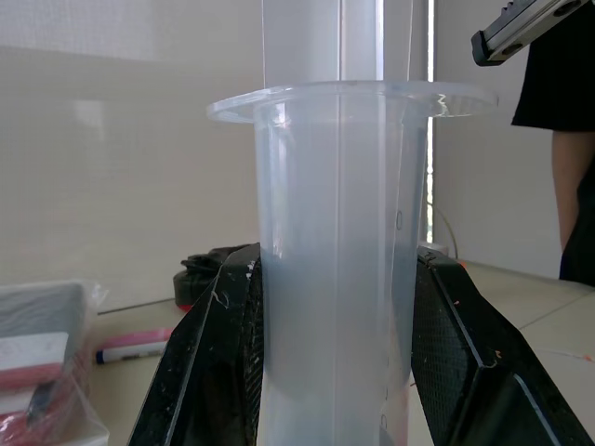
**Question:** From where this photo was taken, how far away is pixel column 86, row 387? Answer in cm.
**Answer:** 31.2 cm

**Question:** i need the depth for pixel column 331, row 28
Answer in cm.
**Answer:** 7.6 cm

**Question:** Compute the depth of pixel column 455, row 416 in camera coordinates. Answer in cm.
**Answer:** 6.4 cm

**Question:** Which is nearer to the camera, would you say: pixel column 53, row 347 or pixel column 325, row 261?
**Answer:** Pixel column 325, row 261

